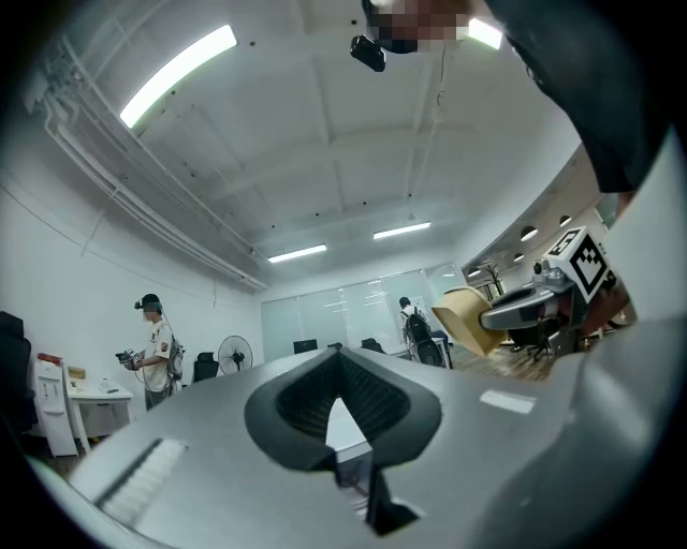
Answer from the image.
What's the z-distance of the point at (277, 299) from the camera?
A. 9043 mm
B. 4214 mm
B.
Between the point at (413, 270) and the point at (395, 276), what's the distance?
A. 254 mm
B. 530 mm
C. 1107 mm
B.
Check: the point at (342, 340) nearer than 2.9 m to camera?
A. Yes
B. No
B.
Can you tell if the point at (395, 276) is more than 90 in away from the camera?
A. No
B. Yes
B.
